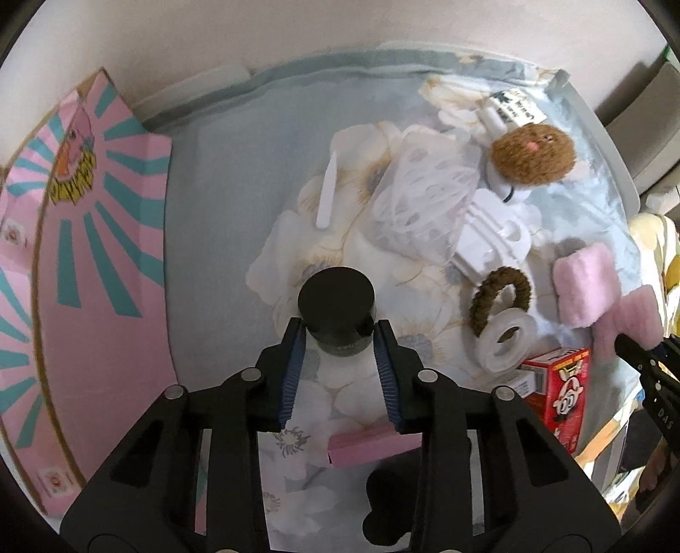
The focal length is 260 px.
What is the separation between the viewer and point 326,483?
0.12 m

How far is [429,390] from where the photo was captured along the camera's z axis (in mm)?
73

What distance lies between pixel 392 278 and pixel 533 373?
0.11 meters

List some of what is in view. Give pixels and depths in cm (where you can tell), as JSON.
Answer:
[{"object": "pink bar", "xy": [374, 446], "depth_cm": 11.5}, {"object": "white clip", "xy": [488, 243], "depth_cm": 14.9}, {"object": "white stick", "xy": [327, 195], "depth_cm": 16.0}, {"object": "brown hair tie", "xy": [502, 297]}, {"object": "brown plush toy", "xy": [533, 155]}, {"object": "tape roll", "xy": [503, 340], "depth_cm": 13.6}]

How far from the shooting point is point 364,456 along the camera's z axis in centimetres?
11.4

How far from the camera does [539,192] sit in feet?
0.55

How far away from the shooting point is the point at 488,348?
5.17 inches

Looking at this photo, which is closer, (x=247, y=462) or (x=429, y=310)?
(x=247, y=462)

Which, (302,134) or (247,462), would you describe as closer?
(247,462)

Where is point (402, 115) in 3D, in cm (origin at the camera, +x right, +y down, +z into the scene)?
(5.4, -13.1, 17.6)

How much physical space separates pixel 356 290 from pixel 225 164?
13.5cm

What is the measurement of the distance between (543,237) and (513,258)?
2.01 inches

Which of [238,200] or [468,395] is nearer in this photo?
[468,395]

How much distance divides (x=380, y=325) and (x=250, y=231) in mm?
98

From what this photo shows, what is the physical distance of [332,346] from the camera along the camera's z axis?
12.7 cm

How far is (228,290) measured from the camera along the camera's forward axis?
147 mm

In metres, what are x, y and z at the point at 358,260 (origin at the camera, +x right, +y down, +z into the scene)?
(0.014, -0.011, 0.151)

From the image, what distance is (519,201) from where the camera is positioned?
161 mm
